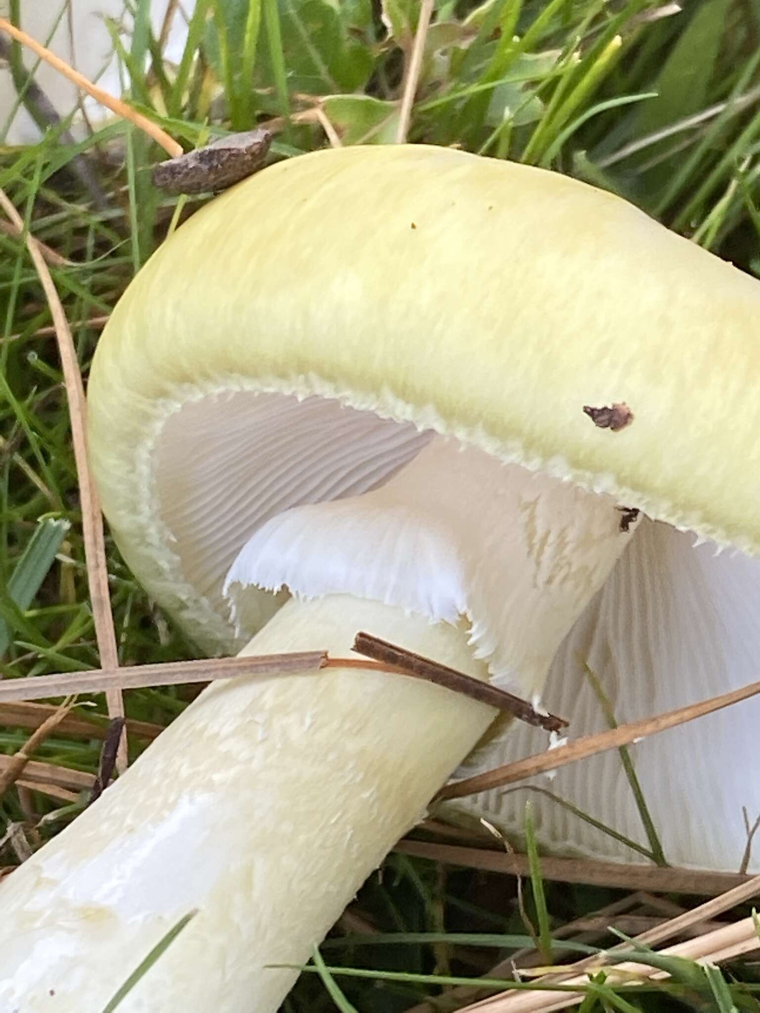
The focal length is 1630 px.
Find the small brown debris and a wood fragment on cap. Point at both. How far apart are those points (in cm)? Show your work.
Small brown debris: at (449, 681), depth ~ 14.4 cm
Wood fragment on cap: at (214, 164), depth ~ 14.7 cm
Gap across the image ~ 5.1 cm
Depth gap = 14.7 - 14.4 = 0.3 cm
Straight-line distance = sqrt(gap across the image**2 + depth gap**2) = sqrt(5.1**2 + 0.3**2) = 5.1 cm
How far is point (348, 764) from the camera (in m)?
0.141
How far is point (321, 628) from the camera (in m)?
0.146
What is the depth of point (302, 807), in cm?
13.8
